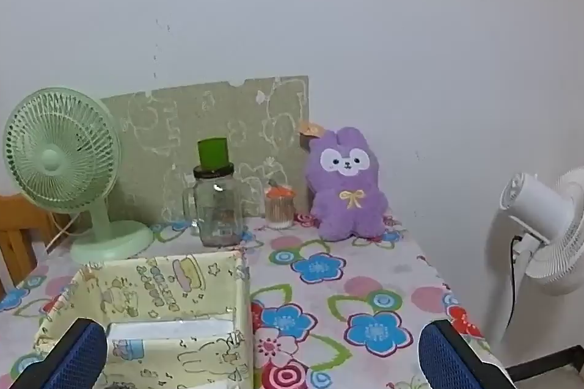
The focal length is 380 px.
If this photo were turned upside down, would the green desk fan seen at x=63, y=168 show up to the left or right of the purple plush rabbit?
right
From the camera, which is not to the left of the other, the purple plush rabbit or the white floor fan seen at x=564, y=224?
the white floor fan
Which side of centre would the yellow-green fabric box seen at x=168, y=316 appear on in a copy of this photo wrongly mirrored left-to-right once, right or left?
right
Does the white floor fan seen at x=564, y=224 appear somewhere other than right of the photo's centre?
no
